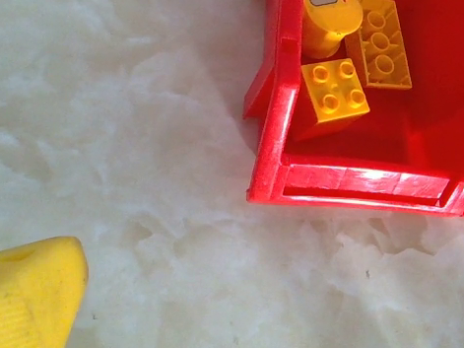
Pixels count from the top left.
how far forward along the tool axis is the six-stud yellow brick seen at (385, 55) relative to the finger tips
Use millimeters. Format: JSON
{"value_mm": 174}
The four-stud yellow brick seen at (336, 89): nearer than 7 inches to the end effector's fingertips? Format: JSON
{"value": true}
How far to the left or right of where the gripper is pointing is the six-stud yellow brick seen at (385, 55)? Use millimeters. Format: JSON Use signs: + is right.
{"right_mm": 69}
